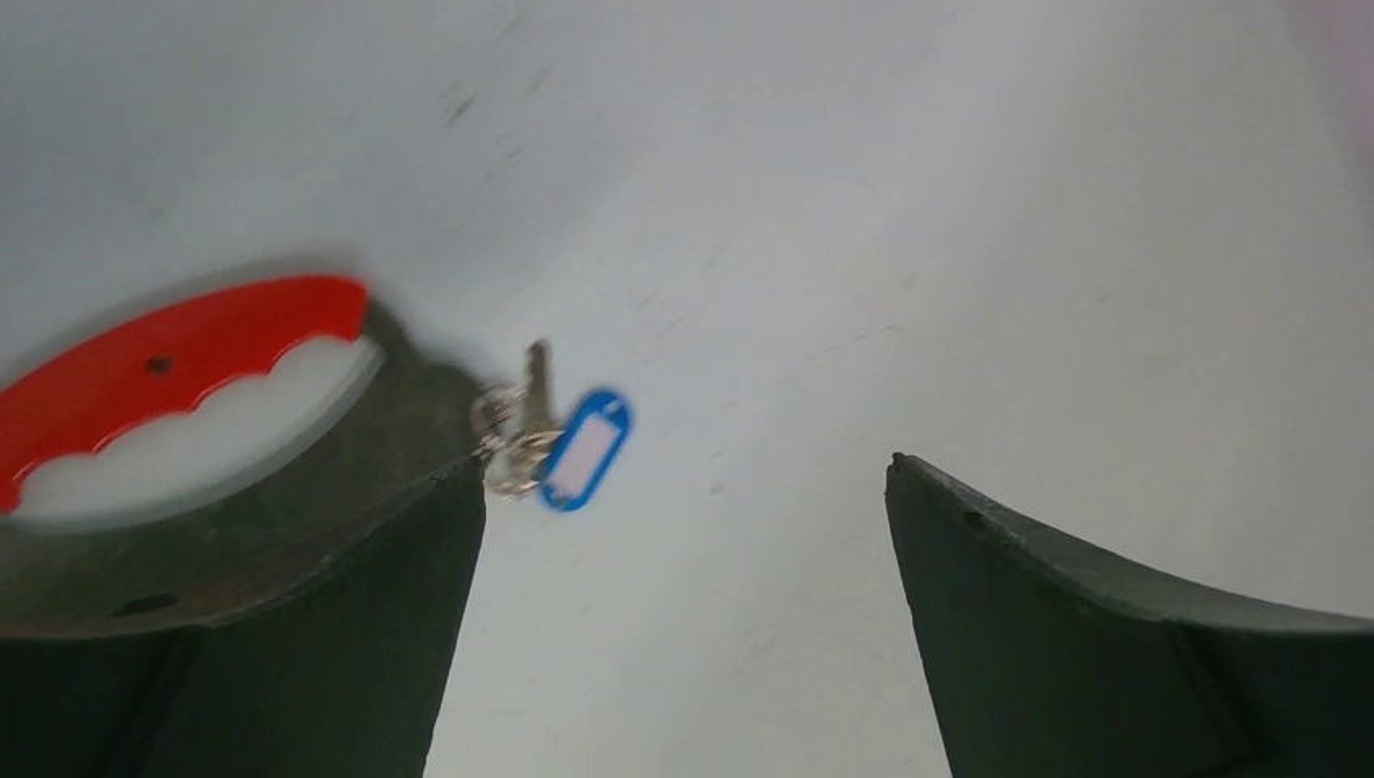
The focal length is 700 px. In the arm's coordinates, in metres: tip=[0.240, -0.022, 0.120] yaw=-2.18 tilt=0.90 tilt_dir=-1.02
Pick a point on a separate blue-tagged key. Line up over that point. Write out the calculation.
Separate blue-tagged key: pixel (588, 444)
Going straight down, the gripper lands at: (542, 423)
Error right in the image ≈ 0.018 m
Error up in the image ≈ -0.010 m
Image right, in the arm's axes = (cos(yaw), sin(yaw)) = (cos(-2.18), sin(-2.18)) = (-0.572, -0.820)
Image up, in the arm's axes = (-sin(yaw), cos(yaw)) = (0.820, -0.572)
Move = error right × image right + error up × image up = 0.018 × (-0.572, -0.820) + (-0.010) × (0.820, -0.572) = (-0.018, -0.009) m
Goal = tip + move = (0.240, -0.022) + (-0.018, -0.009) = (0.222, -0.031) m
Distance to move = √((-0.018)² + (-0.009)²) = 0.02012 m
Lined up before the move (within 0.02 m)? 0.02012 ≥ 0.02, so no
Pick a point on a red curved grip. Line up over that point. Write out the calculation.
Red curved grip: pixel (145, 371)
Going straight down, the gripper lands at: (542, 423)
Error right in the image ≈ -0.115 m
Error up in the image ≈ 0.021 m
Image right, in the arm's axes = (cos(yaw), sin(yaw)) = (cos(-2.18), sin(-2.18)) = (-0.572, -0.820)
Image up, in the arm's axes = (-sin(yaw), cos(yaw)) = (0.820, -0.572)
Move = error right × image right + error up × image up = -0.115 × (-0.572, -0.820) + 0.021 × (0.820, -0.572) = (0.083, 0.082) m
Goal = tip + move = (0.240, -0.022) + (0.083, 0.082) = (0.323, 0.060) m
Distance to move = √(0.083² + 0.082²) = 0.117 m
Lined up before the move (within 0.02 m)? 0.117 ≥ 0.02, so no
